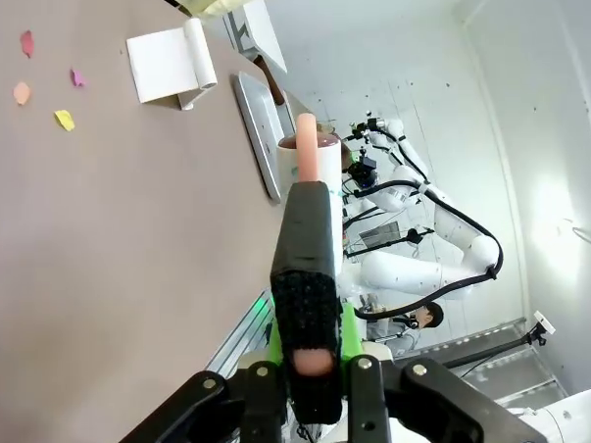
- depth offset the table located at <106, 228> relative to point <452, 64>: -137 inches
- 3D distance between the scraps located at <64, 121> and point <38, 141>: 2 inches
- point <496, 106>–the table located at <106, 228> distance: 169 inches
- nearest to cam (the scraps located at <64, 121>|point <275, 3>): the scraps located at <64, 121>
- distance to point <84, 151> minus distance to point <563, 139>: -78 inches
